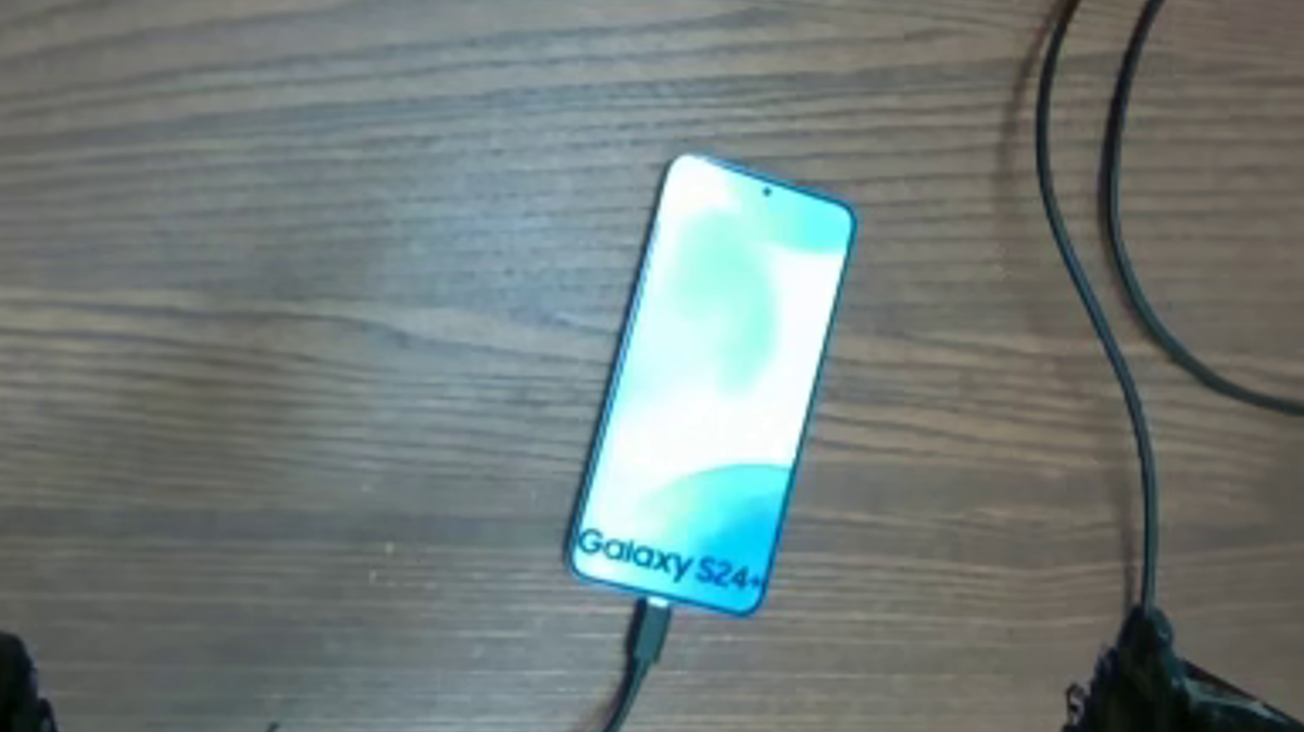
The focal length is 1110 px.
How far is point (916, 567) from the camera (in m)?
0.425
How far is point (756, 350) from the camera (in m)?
0.405
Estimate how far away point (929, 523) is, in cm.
42.7
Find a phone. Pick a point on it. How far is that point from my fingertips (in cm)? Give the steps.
Where the fingertips would meet: pixel (570, 700), depth ≈ 9.5 cm
Phone: pixel (750, 245), depth ≈ 40.5 cm
Ahead = object depth - fingertip depth = 40.5 - 9.5 = 31.0 cm
Right of the fingertips ≈ 6.3 cm
Down from the fingertips ≈ -5.7 cm
Total distance = √(ahead² + right² + down²) = √(31.0² + 6.3² + (-5.7)²) = 32.1 cm
